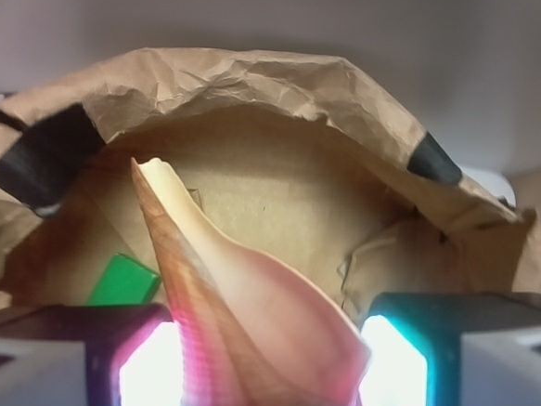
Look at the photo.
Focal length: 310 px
Report the depth value at the spot at <520, 168>. Measure in cm.
Answer:
Estimated at 23.0 centimetres.
Report the depth value at the spot at <24, 259>. Measure in cm.
Answer:
Estimated at 17.3 centimetres.
Report the depth value at the spot at <112, 169>. Measure in cm.
Answer:
Estimated at 18.4 centimetres.
Report the depth value at the spot at <232, 185>. Measure in cm.
Answer:
Estimated at 20.3 centimetres.
